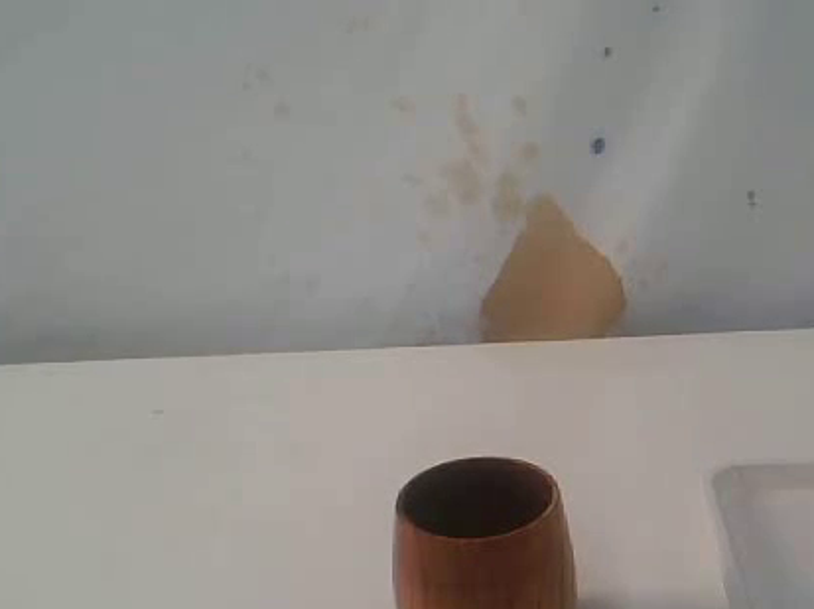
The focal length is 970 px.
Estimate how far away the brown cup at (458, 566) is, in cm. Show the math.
Physical span ≈ 7.2 cm
Endpoints: (394, 580), (569, 543)
Apparent span = √((569 − 394)² + (580 − 543)²) = 179 px
Distance = focal length × physical span / apparent span = 970 × 7.2 / 179 = 39.0 cm
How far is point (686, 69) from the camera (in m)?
0.697
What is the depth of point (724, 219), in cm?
74.9
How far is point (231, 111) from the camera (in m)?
0.709
